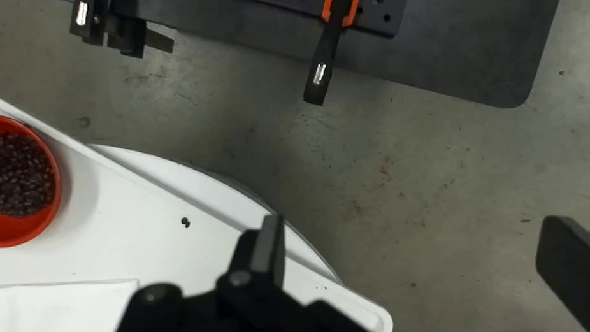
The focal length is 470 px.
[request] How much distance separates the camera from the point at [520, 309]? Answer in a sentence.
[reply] In camera coordinates, the point at [520, 309] has a depth of 1.39 m.
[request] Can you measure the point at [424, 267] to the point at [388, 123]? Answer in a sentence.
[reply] A string stretched from the point at [424, 267] to the point at [388, 123] would measure 0.45 m.
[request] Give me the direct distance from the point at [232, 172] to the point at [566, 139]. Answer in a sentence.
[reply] A string stretched from the point at [232, 172] to the point at [566, 139] would measure 0.97 m.
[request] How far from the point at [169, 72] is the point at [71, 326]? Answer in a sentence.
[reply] Between the point at [71, 326] and the point at [169, 72], the distance is 0.85 m.
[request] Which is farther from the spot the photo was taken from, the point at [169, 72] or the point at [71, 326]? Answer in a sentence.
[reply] Of the two, the point at [169, 72] and the point at [71, 326], the farther is the point at [169, 72].
